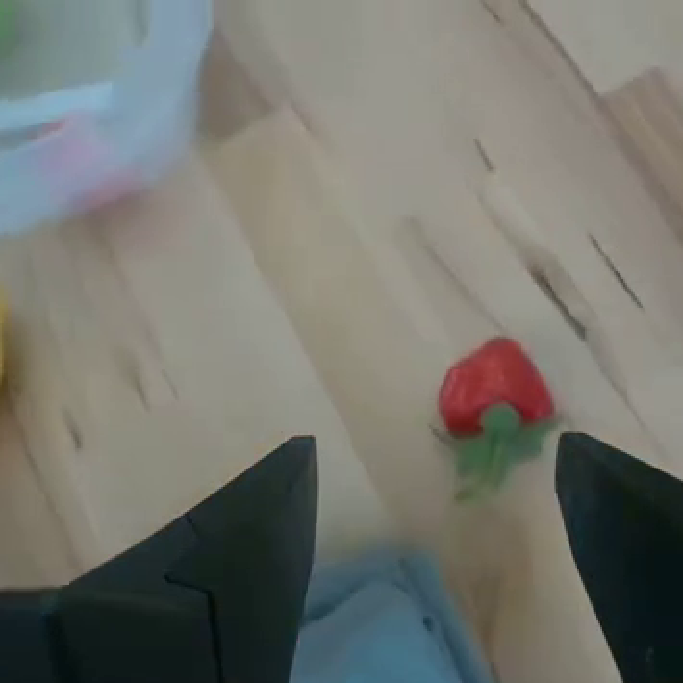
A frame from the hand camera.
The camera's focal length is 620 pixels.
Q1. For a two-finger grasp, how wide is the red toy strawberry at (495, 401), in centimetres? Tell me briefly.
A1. About 3.1cm, judging by the image.

